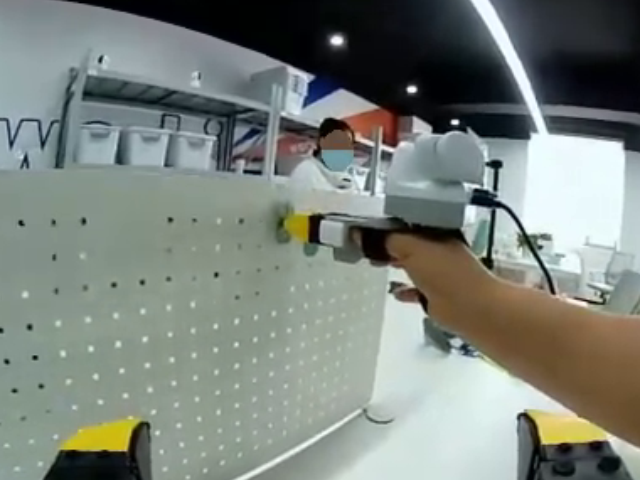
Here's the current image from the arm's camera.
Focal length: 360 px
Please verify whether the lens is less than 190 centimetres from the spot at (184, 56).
No.
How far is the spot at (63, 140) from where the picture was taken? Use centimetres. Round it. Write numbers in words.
One hundred ninety-one centimetres.
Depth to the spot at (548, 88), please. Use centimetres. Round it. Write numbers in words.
Three hundred sixty-six centimetres.
